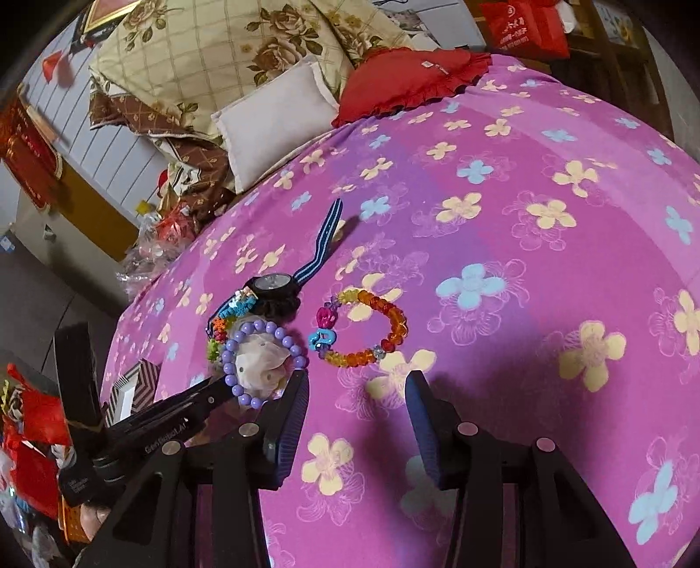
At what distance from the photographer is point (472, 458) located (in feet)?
0.199

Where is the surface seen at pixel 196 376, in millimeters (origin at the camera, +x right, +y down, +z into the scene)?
(-194, 83, 287)

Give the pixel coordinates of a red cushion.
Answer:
(407, 77)

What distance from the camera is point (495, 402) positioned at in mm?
123

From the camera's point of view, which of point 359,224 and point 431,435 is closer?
point 431,435

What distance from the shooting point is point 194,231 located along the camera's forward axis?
0.823 meters

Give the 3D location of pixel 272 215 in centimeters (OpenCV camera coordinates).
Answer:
(-13.1, -15.5, 40.7)

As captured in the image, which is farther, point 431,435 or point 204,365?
point 204,365

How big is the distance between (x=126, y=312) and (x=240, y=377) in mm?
964

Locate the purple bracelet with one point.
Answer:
(259, 354)

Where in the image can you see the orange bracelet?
(363, 328)

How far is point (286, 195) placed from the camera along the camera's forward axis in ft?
1.359

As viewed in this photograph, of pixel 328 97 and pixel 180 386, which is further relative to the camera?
pixel 328 97

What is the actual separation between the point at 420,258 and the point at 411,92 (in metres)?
0.435

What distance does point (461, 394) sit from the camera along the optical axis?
0.445 feet

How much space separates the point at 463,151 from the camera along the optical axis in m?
0.248

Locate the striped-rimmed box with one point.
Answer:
[131, 389]

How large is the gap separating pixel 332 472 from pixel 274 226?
341 millimetres

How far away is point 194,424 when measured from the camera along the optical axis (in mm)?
135

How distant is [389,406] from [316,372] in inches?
2.62

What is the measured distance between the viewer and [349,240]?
26.1cm
